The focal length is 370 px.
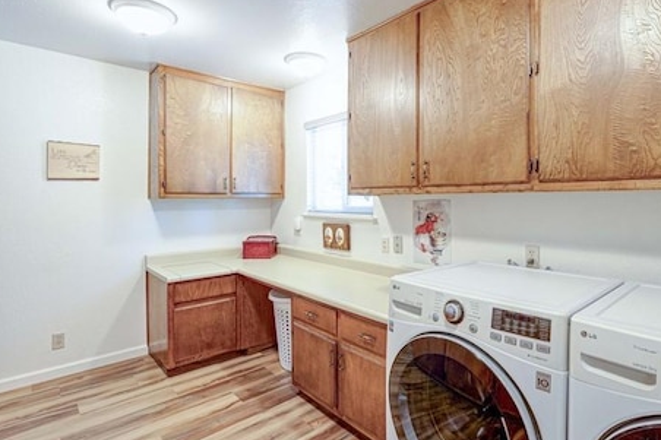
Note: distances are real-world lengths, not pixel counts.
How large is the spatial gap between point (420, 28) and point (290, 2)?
0.70 meters

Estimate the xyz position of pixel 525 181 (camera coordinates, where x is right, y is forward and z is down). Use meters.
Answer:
(0.82, 1.48, -0.16)

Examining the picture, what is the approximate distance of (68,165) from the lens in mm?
2926

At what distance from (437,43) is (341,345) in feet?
5.46

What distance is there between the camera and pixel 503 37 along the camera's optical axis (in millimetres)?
1501

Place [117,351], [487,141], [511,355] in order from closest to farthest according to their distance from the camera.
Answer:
[511,355] → [487,141] → [117,351]

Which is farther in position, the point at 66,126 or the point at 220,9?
the point at 66,126

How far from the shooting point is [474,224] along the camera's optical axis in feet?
6.67

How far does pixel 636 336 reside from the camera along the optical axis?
35.3 inches

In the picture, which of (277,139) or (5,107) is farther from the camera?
(277,139)

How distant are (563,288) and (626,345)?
464 mm

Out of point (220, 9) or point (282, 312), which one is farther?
point (282, 312)

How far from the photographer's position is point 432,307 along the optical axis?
54.3 inches

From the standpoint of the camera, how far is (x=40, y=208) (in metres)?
2.87

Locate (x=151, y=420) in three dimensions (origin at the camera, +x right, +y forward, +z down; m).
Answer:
(-1.05, 2.40, 1.18)

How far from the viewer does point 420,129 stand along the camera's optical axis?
189cm

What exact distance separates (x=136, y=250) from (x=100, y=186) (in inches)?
22.8

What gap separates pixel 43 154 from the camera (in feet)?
9.31

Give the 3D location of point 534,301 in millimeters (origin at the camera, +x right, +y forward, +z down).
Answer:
(672, 1182, 266)

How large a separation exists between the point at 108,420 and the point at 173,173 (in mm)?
1699

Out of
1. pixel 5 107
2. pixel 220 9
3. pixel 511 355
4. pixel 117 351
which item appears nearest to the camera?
pixel 511 355

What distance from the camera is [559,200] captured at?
166 centimetres

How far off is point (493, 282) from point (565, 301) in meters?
0.31
